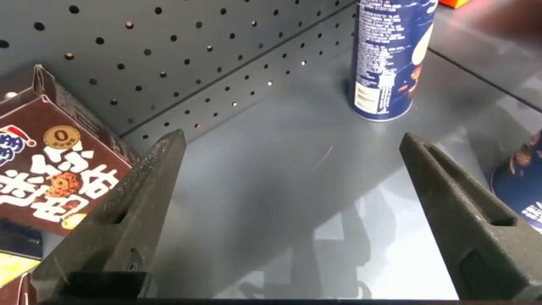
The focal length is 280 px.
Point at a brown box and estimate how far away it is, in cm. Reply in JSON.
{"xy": [66, 160], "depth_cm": 20.0}
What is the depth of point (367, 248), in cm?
22.5
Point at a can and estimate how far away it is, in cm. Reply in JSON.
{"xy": [394, 21], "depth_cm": 19.5}
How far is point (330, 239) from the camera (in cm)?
23.4
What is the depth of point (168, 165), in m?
0.108
